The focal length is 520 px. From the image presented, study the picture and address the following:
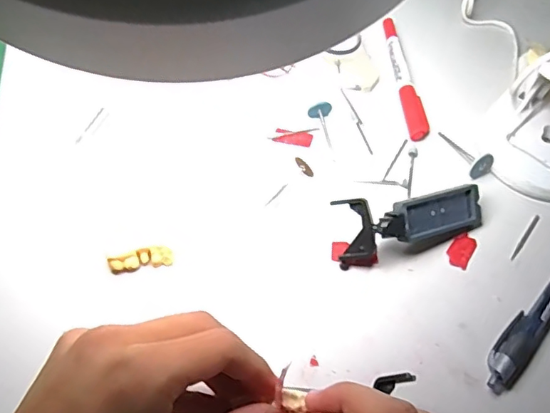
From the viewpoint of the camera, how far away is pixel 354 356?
30.1 centimetres

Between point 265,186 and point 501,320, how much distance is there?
17.1cm

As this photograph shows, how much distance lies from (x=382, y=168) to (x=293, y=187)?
69 millimetres

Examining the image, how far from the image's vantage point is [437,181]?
368 millimetres

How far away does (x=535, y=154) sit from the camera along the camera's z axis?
1.218ft

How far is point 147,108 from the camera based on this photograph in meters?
0.390

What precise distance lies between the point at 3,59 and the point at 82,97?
89 mm

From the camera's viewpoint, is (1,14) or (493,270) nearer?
(1,14)

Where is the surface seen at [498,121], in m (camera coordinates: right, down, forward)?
(0.169, -0.064, 0.392)

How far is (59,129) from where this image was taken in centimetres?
38.4

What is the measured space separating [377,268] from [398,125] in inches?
4.89

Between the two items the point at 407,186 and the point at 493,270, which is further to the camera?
the point at 407,186

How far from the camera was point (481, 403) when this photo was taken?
28.5 centimetres

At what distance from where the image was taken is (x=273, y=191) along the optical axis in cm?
35.7

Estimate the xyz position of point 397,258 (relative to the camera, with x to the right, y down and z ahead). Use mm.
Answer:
(80, 34, 335)

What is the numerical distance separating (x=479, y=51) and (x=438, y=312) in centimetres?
26.3

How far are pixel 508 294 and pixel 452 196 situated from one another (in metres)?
0.069

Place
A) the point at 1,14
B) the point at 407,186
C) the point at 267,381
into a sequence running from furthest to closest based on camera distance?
the point at 407,186
the point at 267,381
the point at 1,14

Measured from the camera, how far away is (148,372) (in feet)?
0.646

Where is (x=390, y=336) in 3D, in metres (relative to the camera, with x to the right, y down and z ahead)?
(0.069, 0.077, 0.307)

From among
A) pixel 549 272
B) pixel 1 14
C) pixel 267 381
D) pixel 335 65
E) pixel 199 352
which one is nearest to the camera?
pixel 1 14

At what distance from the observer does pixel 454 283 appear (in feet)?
1.072

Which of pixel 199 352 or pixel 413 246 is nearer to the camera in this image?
pixel 199 352
